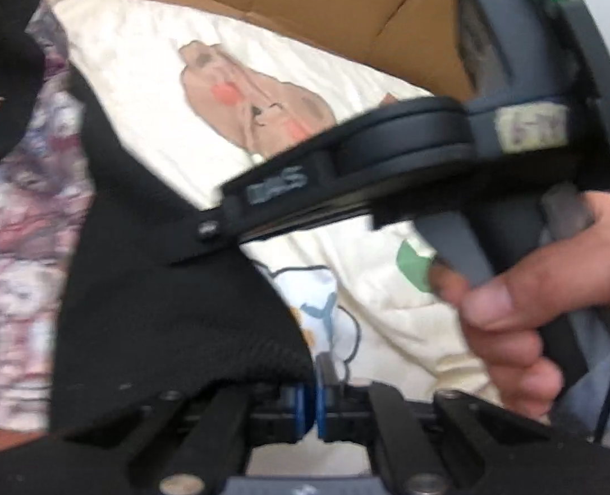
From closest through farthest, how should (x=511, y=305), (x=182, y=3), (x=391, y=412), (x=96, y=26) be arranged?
(x=391, y=412)
(x=511, y=305)
(x=96, y=26)
(x=182, y=3)

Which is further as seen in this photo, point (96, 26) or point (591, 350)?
point (96, 26)

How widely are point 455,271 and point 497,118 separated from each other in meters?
0.060

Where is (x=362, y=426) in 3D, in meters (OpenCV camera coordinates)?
(0.014, 0.043, 0.093)

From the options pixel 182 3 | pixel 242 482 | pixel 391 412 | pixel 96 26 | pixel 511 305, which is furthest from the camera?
pixel 182 3

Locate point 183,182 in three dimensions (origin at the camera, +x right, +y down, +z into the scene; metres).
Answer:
(-0.110, -0.060, 0.364)

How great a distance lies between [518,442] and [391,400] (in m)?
0.032

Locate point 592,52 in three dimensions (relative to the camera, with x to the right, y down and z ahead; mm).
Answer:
(78, -54, 84)

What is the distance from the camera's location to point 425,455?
0.212 feet

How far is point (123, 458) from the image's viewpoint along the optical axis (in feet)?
0.203

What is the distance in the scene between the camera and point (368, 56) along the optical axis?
64.6cm

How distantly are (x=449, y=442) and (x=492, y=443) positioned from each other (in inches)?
0.54

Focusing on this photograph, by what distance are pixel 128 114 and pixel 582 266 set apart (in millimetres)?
394

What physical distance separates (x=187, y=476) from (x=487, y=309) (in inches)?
4.37

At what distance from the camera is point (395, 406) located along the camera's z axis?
0.287ft

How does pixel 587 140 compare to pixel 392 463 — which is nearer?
pixel 392 463

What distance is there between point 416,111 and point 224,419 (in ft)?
0.274

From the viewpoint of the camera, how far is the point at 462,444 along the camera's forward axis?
7.2cm

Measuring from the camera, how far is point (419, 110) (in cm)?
9.5

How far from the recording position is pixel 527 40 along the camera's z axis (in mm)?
105

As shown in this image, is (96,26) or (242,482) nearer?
(242,482)

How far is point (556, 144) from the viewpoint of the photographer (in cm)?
10.1

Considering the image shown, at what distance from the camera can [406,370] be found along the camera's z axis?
35.7cm
